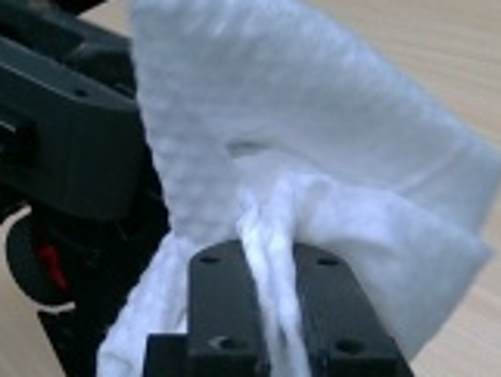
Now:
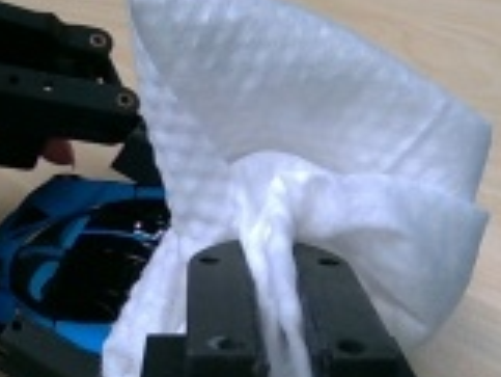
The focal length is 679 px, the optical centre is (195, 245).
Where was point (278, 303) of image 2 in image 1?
moved
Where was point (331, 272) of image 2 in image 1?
on the gripper
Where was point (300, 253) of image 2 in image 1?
moved
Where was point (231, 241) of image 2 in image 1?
moved
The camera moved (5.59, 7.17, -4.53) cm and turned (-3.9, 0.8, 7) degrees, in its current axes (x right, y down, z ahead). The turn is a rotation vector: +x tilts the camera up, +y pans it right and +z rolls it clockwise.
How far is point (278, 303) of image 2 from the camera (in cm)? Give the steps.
In image 1: it moved, so can't triangulate
Depth by eye ≈ 9.2 cm
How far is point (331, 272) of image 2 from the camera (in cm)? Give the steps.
In image 1: it moves with the camera, so can't triangulate
Depth by eye ≈ 9.4 cm
